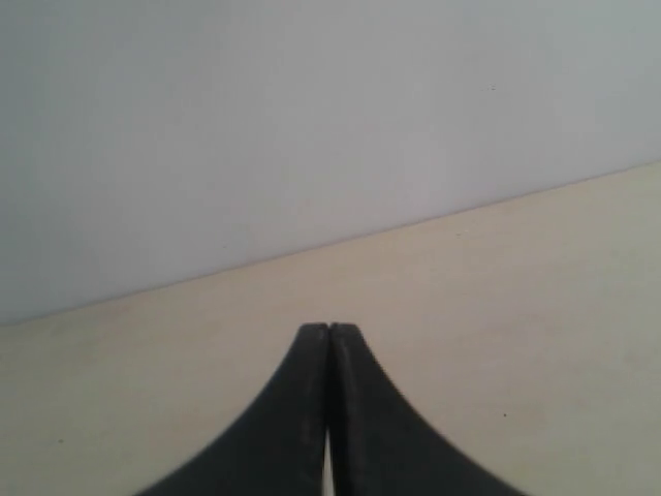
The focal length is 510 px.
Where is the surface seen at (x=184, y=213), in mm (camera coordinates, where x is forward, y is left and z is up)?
(671, 190, 16)

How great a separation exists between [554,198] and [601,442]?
17.85 inches

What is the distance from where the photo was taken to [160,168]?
25.26 inches

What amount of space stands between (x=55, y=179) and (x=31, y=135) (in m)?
0.056

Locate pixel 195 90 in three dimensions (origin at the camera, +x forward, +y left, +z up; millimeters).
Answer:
(611, 159, 161)

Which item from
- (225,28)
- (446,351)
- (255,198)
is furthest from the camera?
(255,198)

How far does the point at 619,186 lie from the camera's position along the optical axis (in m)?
0.735

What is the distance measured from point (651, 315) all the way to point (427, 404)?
0.225 metres

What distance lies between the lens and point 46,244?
0.651 metres

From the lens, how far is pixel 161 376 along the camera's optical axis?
515 mm

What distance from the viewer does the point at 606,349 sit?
432 mm

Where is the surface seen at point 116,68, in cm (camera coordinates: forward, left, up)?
(58.4, 24.2, 17.8)

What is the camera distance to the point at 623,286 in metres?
0.511

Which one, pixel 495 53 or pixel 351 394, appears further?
pixel 495 53

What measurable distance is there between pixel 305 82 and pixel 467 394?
0.410m

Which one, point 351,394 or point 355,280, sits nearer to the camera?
point 351,394

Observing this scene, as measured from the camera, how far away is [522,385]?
413 mm

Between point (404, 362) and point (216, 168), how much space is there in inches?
13.72

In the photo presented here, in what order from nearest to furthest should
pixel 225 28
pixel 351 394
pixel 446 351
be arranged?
1. pixel 351 394
2. pixel 446 351
3. pixel 225 28

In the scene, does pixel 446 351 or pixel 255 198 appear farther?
pixel 255 198

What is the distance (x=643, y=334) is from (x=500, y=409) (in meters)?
0.155

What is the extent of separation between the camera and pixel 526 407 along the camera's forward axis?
1.283ft

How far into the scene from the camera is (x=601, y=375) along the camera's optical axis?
0.408 meters
